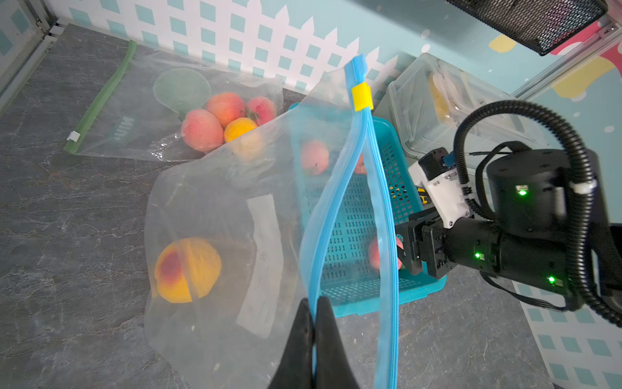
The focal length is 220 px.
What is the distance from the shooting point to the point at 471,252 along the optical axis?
0.24m

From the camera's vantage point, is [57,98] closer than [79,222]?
No

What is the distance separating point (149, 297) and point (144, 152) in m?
0.22

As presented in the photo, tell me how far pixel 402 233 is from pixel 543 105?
731 mm

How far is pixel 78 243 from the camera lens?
0.975ft

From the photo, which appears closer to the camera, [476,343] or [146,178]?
[146,178]

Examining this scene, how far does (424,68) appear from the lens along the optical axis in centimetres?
50.3

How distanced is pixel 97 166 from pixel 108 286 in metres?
0.18

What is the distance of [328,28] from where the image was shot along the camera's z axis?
50.5 centimetres

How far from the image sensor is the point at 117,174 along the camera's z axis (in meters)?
0.35

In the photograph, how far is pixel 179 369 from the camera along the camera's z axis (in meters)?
0.28

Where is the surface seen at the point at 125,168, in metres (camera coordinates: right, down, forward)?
(-0.309, -0.031, 0.357)

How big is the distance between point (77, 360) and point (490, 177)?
494mm

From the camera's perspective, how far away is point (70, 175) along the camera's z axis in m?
0.32

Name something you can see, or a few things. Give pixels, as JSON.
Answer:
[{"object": "zip-top bag", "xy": [219, 208]}]

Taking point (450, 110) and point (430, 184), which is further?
point (450, 110)

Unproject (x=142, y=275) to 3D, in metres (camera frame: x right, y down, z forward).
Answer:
(-0.245, 0.116, 0.310)

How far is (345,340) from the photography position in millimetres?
378
